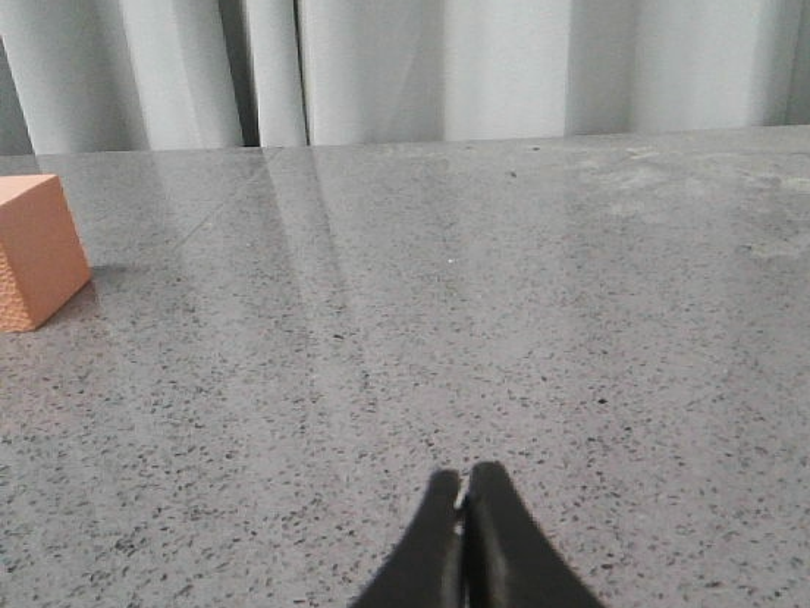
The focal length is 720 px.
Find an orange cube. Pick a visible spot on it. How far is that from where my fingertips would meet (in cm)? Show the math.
Where the fingertips would meet: pixel (483, 522), depth ≈ 11.7 cm
Orange cube: pixel (44, 266), depth ≈ 36.1 cm
Ahead = object depth - fingertip depth = 36.1 - 11.7 = 24.4 cm
Right of the fingertips ≈ -21.1 cm
Down from the fingertips ≈ -6.0 cm
Distance = sqrt(ahead^2 + right^2 + down^2) = sqrt(24.4^2 + (-21.1)^2 + (-6.0)^2) = 32.8 cm
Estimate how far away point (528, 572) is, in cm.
8.1
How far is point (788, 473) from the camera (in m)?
0.237
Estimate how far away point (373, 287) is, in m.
0.381
